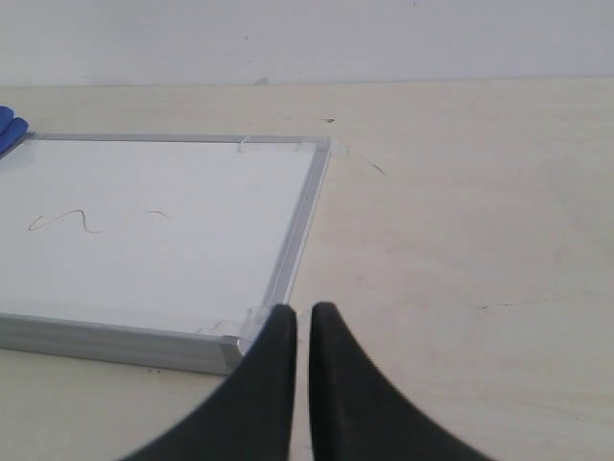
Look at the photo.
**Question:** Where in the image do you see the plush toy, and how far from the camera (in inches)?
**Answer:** I don't see a plush toy.

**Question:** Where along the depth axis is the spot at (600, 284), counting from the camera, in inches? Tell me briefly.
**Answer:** Around 12.8 inches.

